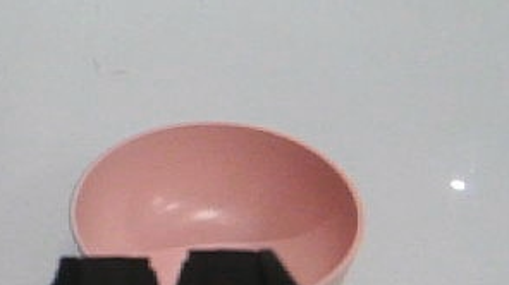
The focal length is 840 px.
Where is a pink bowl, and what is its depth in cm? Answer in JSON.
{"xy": [174, 191], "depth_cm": 45.0}
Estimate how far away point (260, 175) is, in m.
0.444
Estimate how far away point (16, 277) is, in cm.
43.1
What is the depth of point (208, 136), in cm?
44.9
